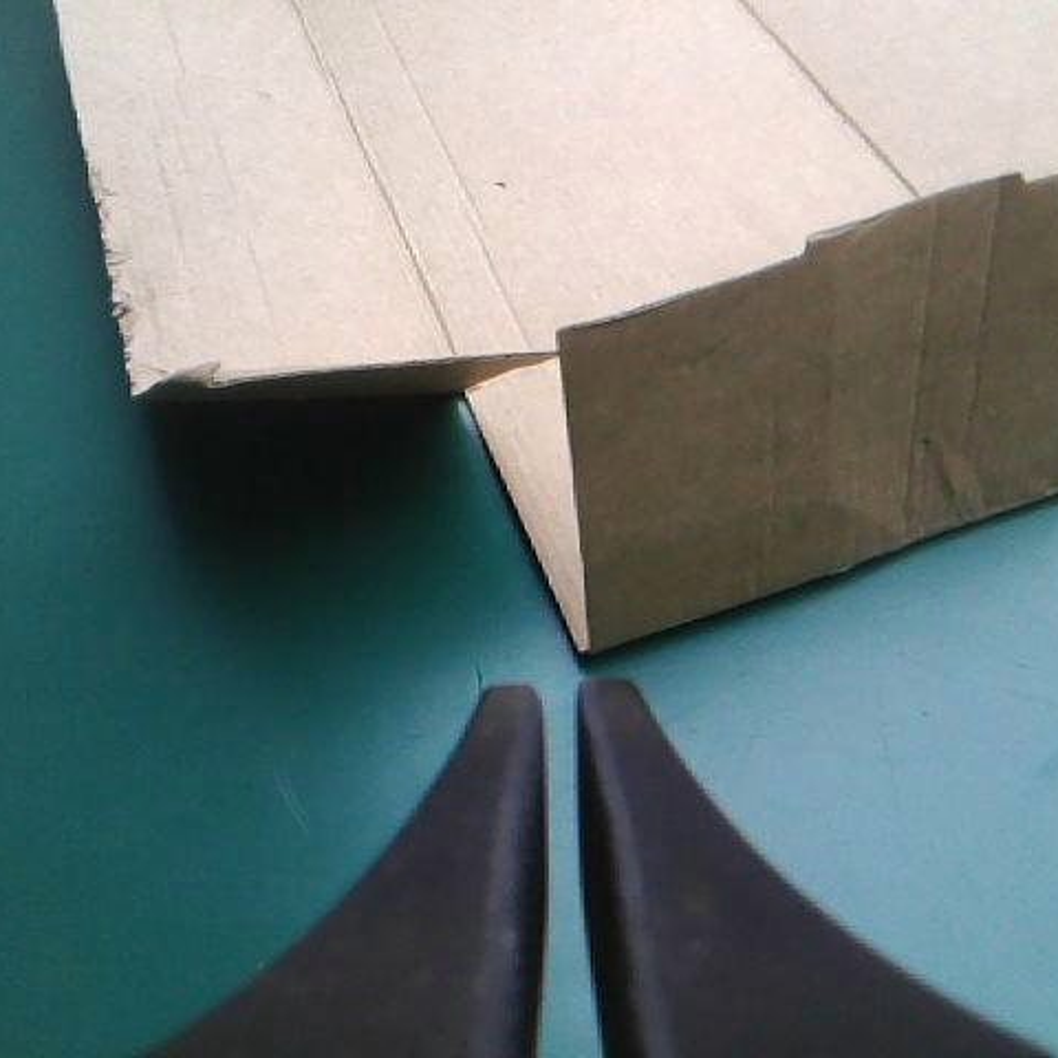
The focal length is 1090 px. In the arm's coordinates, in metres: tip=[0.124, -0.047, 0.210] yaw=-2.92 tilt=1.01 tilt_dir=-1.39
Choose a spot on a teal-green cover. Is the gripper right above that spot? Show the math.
Teal-green cover: at (5, 730)
Going straight down, the gripper lands at: (531, 1033)
Gap right in the picture ≈ -0.133 m
Gap up in the picture ≈ 0.075 m
Picture right, in the arm's axes = (cos(yaw), sin(yaw)) = (cos(-2.92), sin(-2.92)) = (-0.976, -0.220)
Picture up, in the arm's axes = (-sin(yaw), cos(yaw)) = (0.220, -0.976)
Move = gap right × picture right + gap up × picture up = -0.133 × (-0.976, -0.220) + 0.075 × (0.220, -0.976) = (0.146, -0.044) m
Goal = tip + move = (0.124, -0.047) + (0.146, -0.044) = (0.270, -0.091) m
Length of the move = √(0.146² + (-0.044)²) = 0.152 m
Lined up (within 0.02 m)? 0.152 ≥ 0.02, so no
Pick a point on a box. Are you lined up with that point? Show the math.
Box: at (887, 375)
Going straight down, the gripper lands at: (531, 1033)
Gap right in the picture ≈ 0.085 m
Gap up in the picture ≈ 0.125 m
Picture right, in the arm's axes = (cos(yaw), sin(yaw)) = (cos(-2.92), sin(-2.92)) = (-0.976, -0.220)
Picture up, in the arm's axes = (-sin(yaw), cos(yaw)) = (0.220, -0.976)
Move = gap right × picture right + gap up × picture up = 0.085 × (-0.976, -0.220) + 0.125 × (0.220, -0.976) = (-0.055, -0.141) m
Goal = tip + move = (0.124, -0.047) + (-0.055, -0.141) = (0.069, -0.188) m
Length of the move = √((-0.055)² + (-0.141)²) = 0.151 m
Lined up (within 0.02 m)? 0.151 ≥ 0.02, so no
